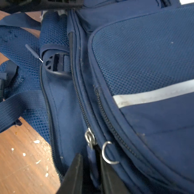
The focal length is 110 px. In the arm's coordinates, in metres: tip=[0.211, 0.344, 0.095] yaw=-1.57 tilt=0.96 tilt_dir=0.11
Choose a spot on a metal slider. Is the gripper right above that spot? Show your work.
Metal slider: at (89, 136)
Going straight down, the gripper lands at: (83, 157)
Offset right in the picture ≈ 0.007 m
Offset up in the picture ≈ 0.014 m
Picture right, in the arm's axes = (cos(yaw), sin(yaw)) = (cos(-1.57), sin(-1.57)) = (0.001, -1.000)
Picture up, in the arm's axes = (-sin(yaw), cos(yaw)) = (1.000, 0.001)
Move = offset right × picture right + offset up × picture up = 0.007 × (0.001, -1.000) + 0.014 × (1.000, 0.001) = (0.014, -0.007) m
Target = tip + move = (0.211, 0.344) + (0.014, -0.007) = (0.225, 0.337) m
Distance to move = √(0.014² + (-0.007)²) = 0.016 m
Lined up (within 0.02 m)? 0.016 < 0.02, so yes
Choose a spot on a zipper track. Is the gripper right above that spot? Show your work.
Zipper track: at (79, 94)
Going straight down, the gripper lands at: (83, 157)
Offset right in the picture ≈ -0.001 m
Offset up in the picture ≈ 0.047 m
Picture right, in the arm's axes = (cos(yaw), sin(yaw)) = (cos(-1.57), sin(-1.57)) = (0.001, -1.000)
Picture up, in the arm's axes = (-sin(yaw), cos(yaw)) = (1.000, 0.001)
Move = offset right × picture right + offset up × picture up = -0.001 × (0.001, -1.000) + 0.047 × (1.000, 0.001) = (0.047, 0.001) m
Target = tip + move = (0.211, 0.344) + (0.047, 0.001) = (0.258, 0.345) m
Distance to move = √(0.047² + 0.001²) = 0.047 m
Lined up (within 0.02 m)? 0.047 ≥ 0.02, so no
